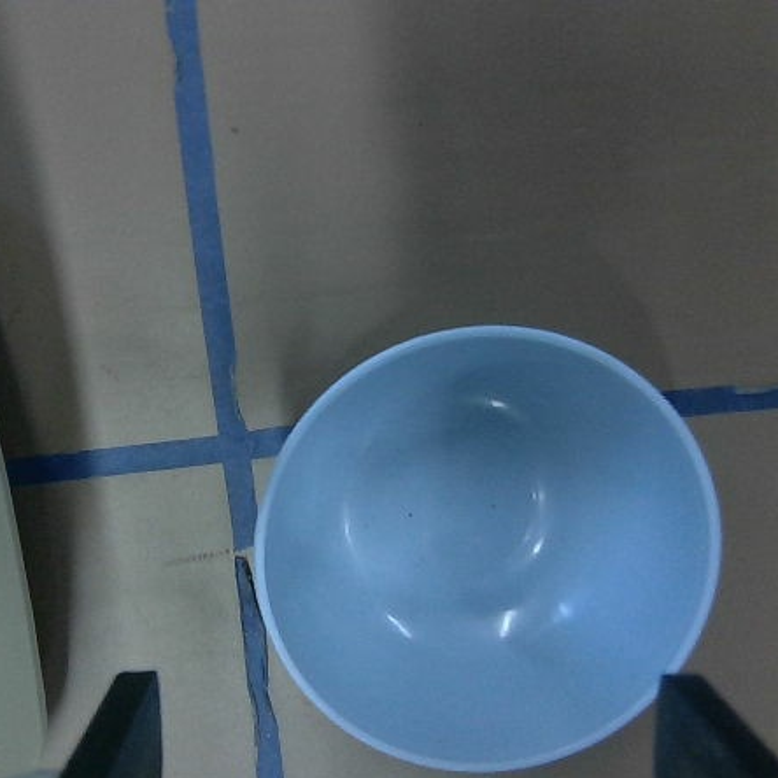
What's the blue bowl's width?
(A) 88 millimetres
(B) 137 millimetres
(B) 137 millimetres
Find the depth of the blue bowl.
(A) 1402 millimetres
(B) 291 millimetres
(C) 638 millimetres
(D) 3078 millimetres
(B) 291 millimetres
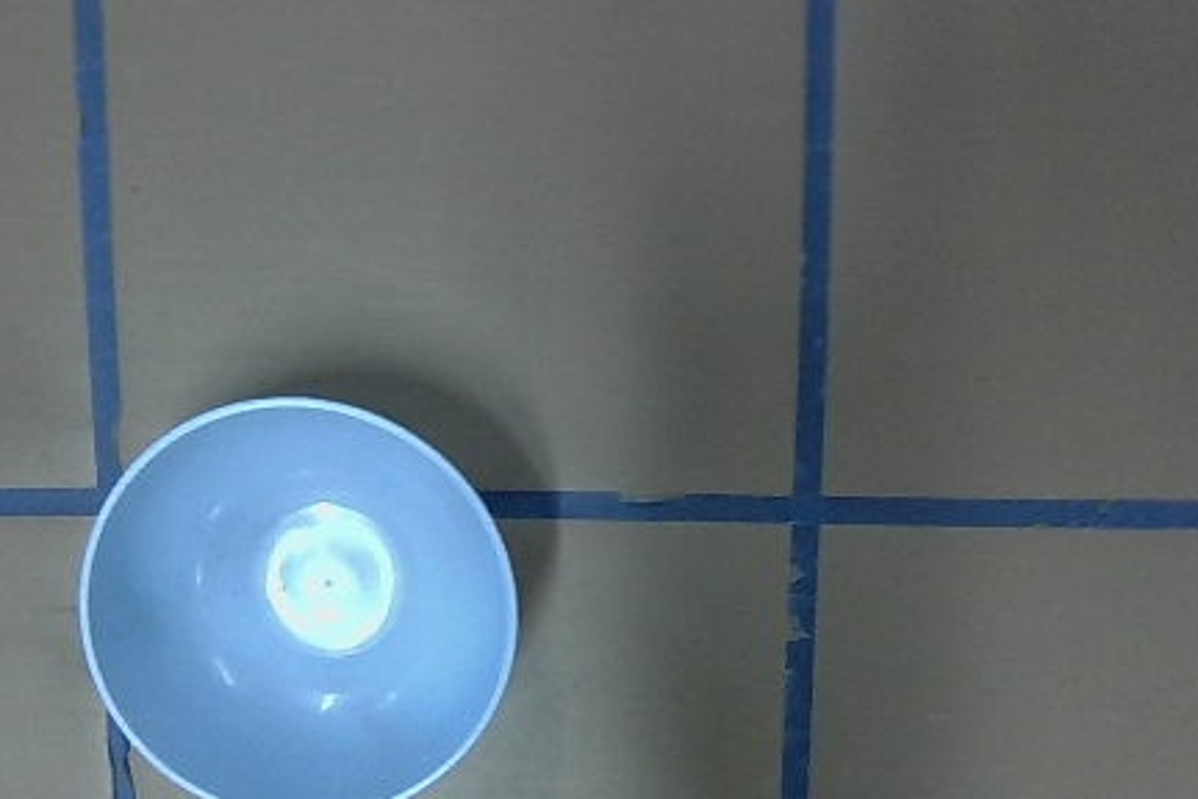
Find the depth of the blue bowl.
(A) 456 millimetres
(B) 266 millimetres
(A) 456 millimetres
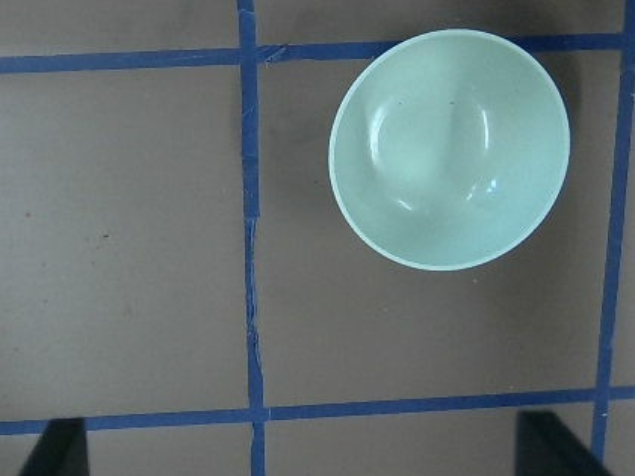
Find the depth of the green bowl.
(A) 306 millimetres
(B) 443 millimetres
(B) 443 millimetres
